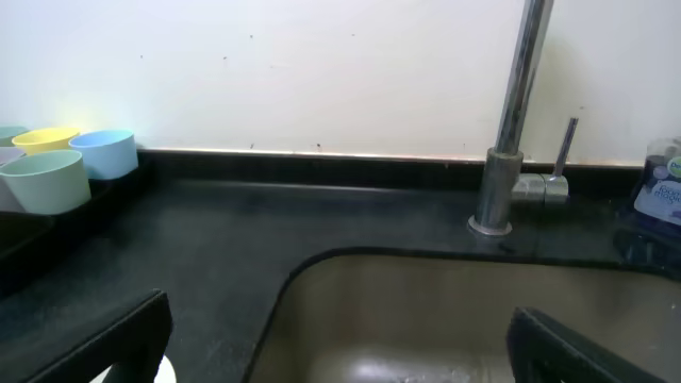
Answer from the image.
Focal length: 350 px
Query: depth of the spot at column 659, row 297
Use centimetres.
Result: 35.2 centimetres or so.
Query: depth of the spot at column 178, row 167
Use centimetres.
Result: 52.1 centimetres or so.
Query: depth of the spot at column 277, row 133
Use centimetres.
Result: 50.0 centimetres or so.
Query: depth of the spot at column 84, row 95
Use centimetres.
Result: 50.7 centimetres or so.
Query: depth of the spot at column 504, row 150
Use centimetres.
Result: 36.8 centimetres or so.
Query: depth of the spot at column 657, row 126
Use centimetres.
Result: 44.3 centimetres or so.
